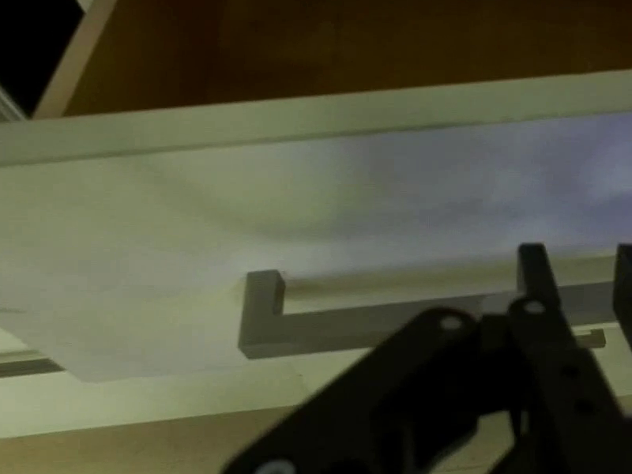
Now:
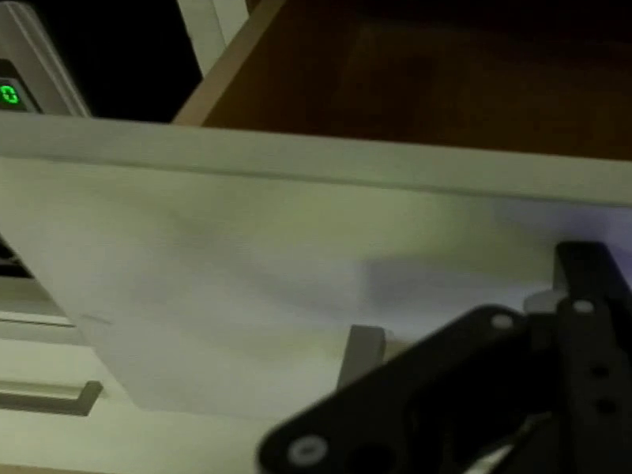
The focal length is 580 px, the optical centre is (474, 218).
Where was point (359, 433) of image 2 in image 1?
on the gripper
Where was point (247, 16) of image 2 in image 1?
out of view
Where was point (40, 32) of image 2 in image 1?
out of view
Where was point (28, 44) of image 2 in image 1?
out of view
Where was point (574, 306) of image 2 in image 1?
on the gripper
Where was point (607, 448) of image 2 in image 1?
on the gripper
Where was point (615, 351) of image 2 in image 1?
on the gripper
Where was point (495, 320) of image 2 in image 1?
on the gripper
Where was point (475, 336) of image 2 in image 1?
on the gripper
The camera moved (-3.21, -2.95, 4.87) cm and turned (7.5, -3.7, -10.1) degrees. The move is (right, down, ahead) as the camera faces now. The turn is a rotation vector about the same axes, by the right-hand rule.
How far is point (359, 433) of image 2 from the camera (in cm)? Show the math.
In image 1: it moves with the camera, so can't triangulate
Depth by eye ≈ 8.9 cm
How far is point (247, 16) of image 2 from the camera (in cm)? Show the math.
In image 1: out of view, so can't triangulate
Depth by eye ≈ 28.6 cm
